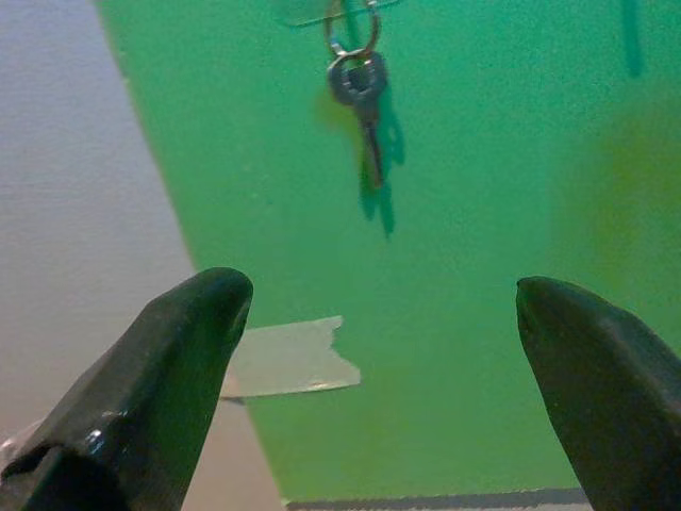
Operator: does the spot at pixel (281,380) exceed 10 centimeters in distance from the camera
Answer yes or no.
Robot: yes
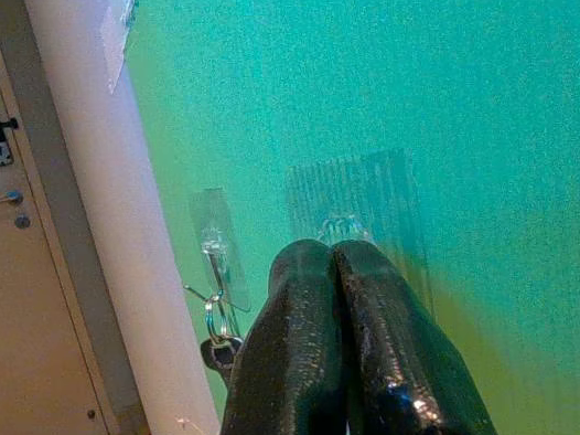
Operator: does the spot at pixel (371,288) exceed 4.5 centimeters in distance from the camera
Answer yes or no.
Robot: yes
